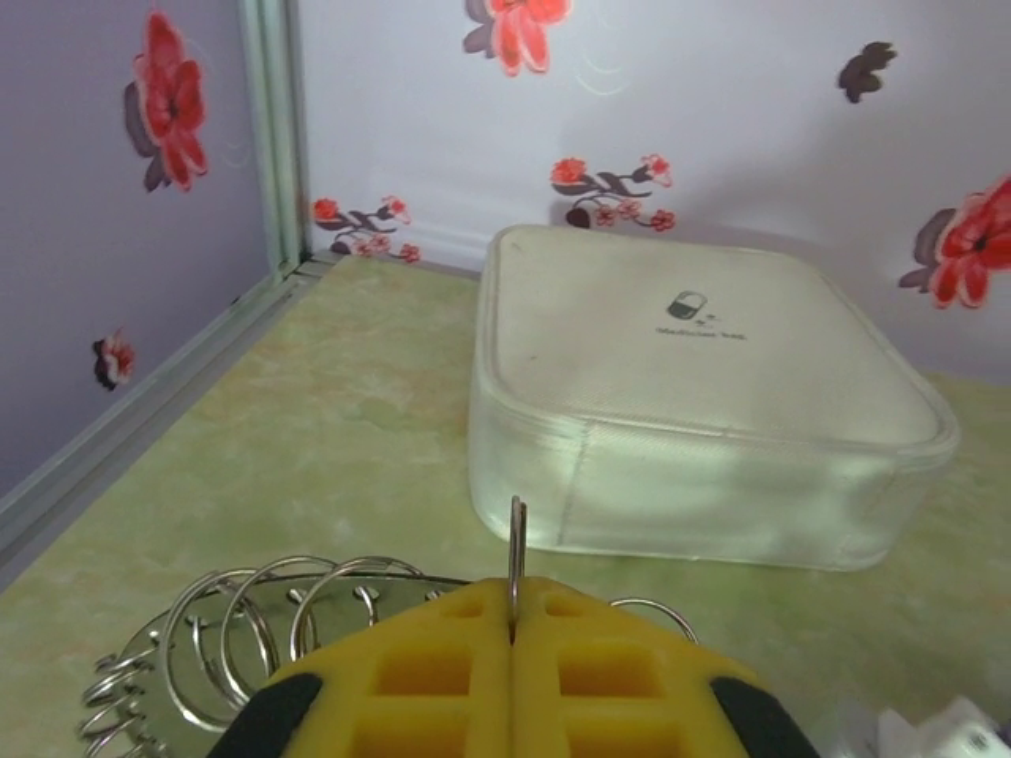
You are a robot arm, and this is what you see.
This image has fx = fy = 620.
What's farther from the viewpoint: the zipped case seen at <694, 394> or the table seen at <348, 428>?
the table
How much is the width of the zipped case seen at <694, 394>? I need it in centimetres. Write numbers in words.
twenty-six centimetres
